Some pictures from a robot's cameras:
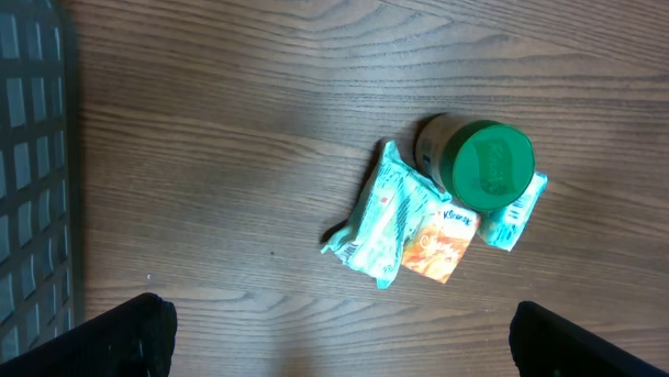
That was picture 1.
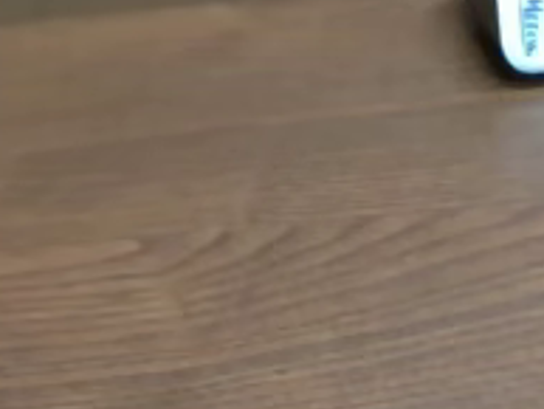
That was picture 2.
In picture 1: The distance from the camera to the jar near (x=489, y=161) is 254 mm.
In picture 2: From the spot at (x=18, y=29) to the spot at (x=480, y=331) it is 408 mm.
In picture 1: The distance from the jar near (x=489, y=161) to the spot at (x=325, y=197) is 149 mm.
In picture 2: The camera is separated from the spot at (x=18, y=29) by 620 mm.
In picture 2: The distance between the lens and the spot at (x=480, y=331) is 337 mm.
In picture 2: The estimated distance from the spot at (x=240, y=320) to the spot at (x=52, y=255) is 100 mm.
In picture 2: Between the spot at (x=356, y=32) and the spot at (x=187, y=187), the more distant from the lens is the spot at (x=356, y=32).
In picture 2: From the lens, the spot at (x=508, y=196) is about 399 mm away.
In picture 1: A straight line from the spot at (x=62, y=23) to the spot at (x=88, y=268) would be 210 mm long.
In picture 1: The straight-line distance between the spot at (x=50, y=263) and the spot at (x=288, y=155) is 191 mm.
